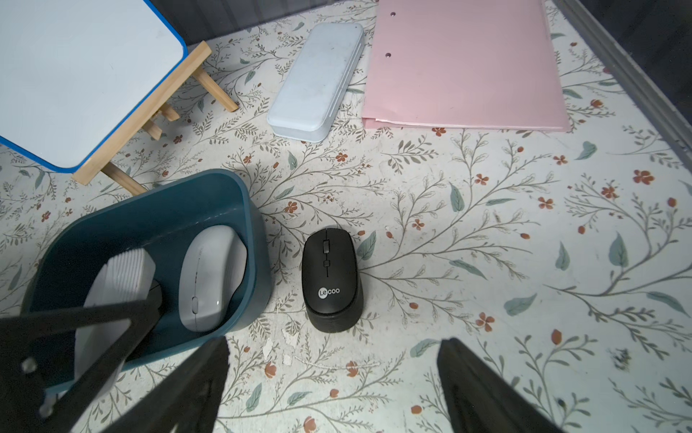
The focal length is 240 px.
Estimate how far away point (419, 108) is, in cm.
31.5
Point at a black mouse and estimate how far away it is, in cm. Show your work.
Position in the image: (332, 287)
Edge pixels: (302, 286), (358, 274)
Size in pixels = sqrt((358 - 302)^2 + (286 - 274)^2) = 57 px
Actual size ≈ 5.7 cm
Distance = focal length * actual size / size in pixels = 240 * 5.7 / 57 = 24.0 cm
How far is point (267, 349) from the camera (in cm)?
25.1
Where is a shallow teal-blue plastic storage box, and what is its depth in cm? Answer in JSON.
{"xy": [157, 220], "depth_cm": 30.5}
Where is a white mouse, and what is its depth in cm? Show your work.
Position in the image: (212, 271)
Edge pixels: (181, 269), (237, 287)
Size in pixels = sqrt((237 - 181)^2 + (287 - 269)^2) = 59 px
Actual size ≈ 6.1 cm
Distance = focal length * actual size / size in pixels = 240 * 6.1 / 59 = 24.8 cm
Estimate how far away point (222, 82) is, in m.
0.443
